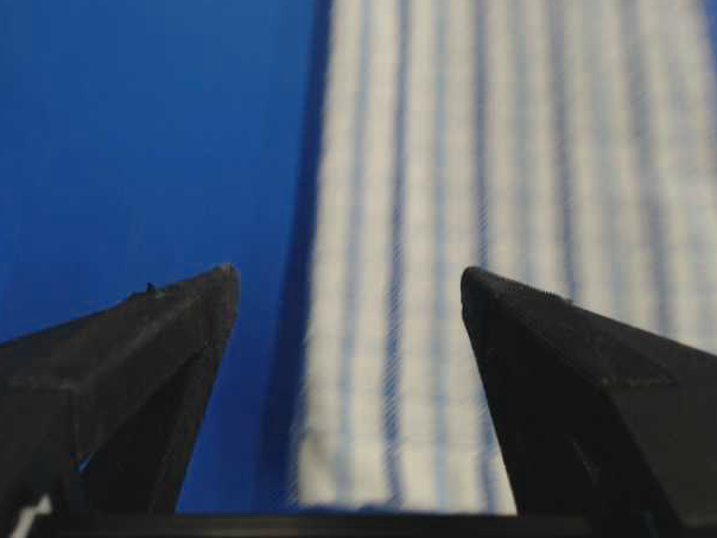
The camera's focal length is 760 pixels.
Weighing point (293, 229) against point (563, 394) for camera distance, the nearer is point (563, 394).
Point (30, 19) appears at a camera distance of 23.5 cm.
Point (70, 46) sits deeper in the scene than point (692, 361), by 14.2 cm.
